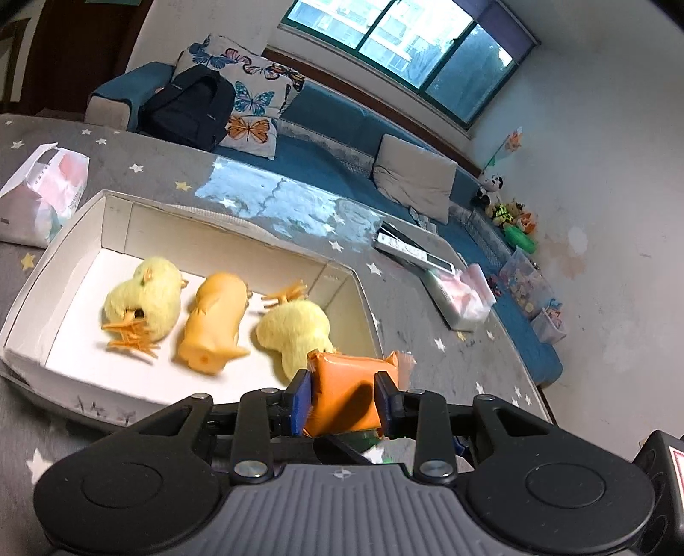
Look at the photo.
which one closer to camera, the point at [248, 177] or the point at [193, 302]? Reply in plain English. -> Closer: the point at [193, 302]
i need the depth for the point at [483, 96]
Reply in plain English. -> It's 245.0 cm away.
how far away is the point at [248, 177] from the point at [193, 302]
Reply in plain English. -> Approximately 30.4 cm.
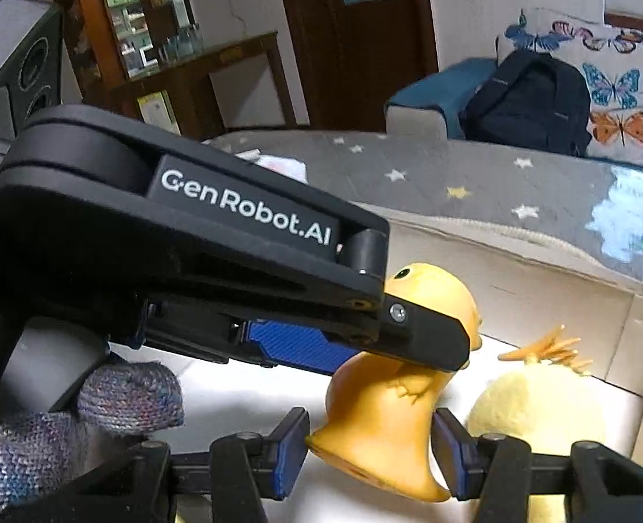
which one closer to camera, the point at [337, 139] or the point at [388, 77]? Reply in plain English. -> Closer: the point at [337, 139]
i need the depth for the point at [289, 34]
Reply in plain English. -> It's 225.2 cm away.
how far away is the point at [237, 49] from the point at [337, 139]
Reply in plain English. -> Approximately 190.0 cm.
